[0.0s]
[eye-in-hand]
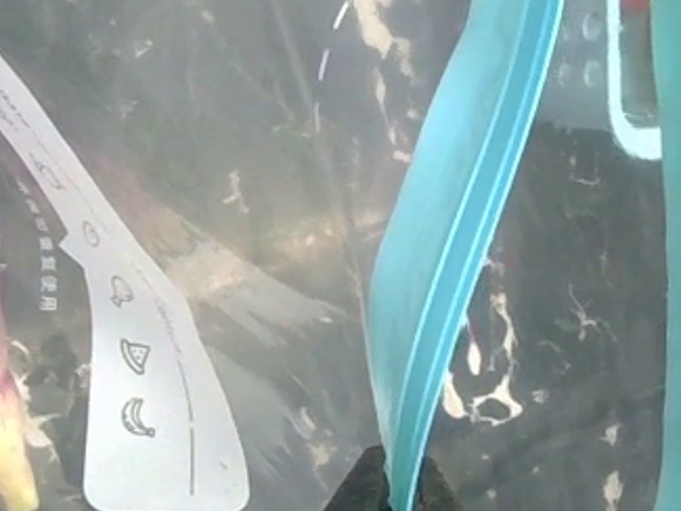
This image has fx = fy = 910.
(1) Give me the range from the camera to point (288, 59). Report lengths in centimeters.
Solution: 33.5cm
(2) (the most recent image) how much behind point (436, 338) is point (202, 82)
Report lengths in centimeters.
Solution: 20.9cm
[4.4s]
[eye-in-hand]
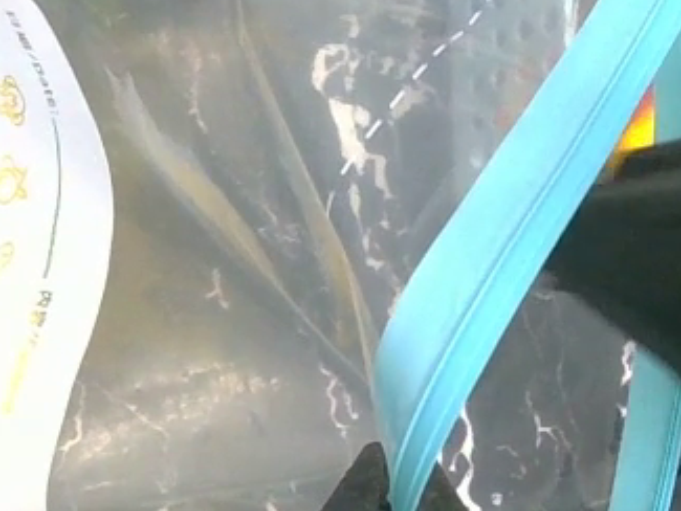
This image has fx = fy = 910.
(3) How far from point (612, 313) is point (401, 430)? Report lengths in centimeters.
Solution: 4.1cm
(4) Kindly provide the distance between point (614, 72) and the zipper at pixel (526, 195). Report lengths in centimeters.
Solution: 2.1cm
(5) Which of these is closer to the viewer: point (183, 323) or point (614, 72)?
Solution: Point (614, 72)
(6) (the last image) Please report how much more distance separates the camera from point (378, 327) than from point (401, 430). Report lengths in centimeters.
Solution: 27.5cm
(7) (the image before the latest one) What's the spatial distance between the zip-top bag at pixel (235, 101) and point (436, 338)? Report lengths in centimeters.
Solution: 22.9cm
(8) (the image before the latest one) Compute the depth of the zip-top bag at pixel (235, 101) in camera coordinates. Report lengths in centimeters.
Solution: 32.8cm
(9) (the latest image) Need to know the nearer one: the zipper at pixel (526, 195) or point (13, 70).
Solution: The zipper at pixel (526, 195)
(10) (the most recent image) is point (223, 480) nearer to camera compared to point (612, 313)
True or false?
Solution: False
